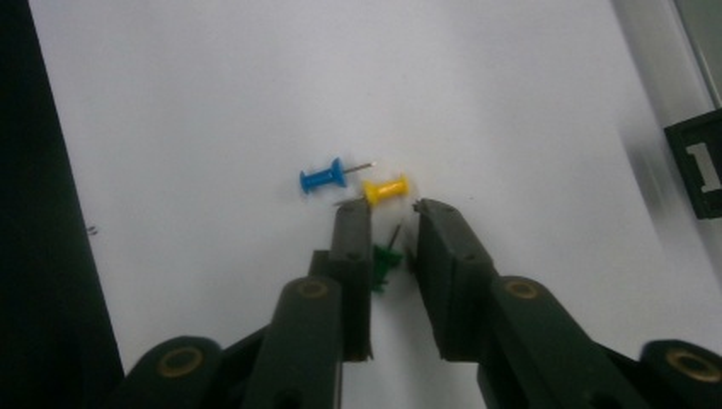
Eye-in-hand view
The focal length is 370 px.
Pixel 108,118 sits 12 cm from the camera.
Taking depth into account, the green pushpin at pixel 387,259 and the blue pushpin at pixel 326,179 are 3 cm apart.
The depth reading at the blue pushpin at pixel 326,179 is 11 cm.
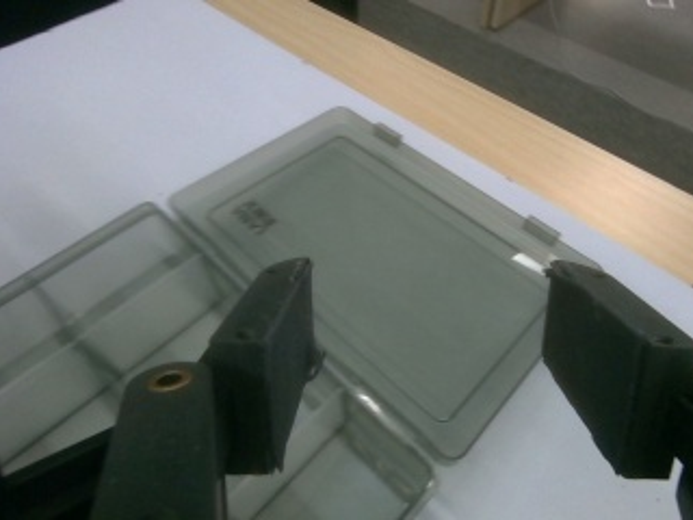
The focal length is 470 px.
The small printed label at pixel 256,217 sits 30 cm from the camera.
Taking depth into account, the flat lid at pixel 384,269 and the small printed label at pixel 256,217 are 9 cm apart.
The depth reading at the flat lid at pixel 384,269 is 27 cm.
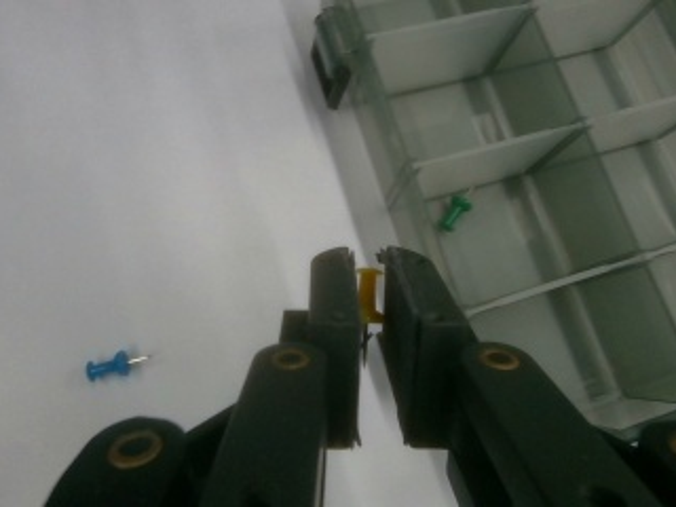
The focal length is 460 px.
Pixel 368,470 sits 16 cm from the camera.
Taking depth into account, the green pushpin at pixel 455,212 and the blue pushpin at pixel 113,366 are 14 cm apart.
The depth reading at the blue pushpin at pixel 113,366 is 16 cm.
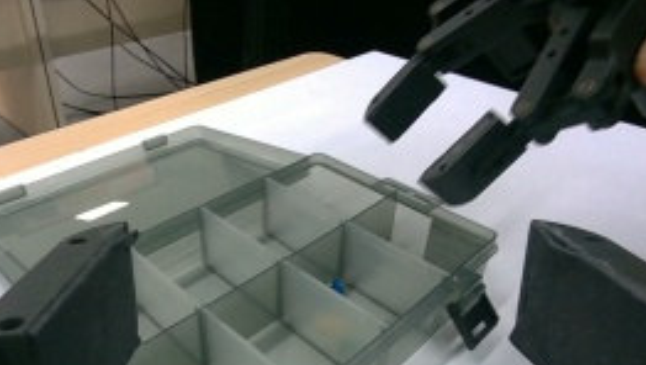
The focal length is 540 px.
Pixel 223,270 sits 30 cm from the camera.
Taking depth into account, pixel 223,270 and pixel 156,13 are 161 cm apart.
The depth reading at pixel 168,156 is 43 cm.
